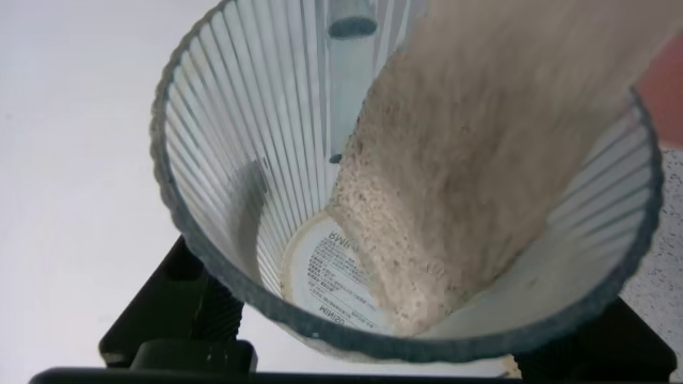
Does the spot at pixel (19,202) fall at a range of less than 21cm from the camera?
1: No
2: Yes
1
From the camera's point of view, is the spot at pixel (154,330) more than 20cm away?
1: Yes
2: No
2
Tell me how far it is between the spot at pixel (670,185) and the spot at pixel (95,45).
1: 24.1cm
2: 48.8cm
2
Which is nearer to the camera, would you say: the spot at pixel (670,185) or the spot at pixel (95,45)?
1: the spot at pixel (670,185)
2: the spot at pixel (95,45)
1
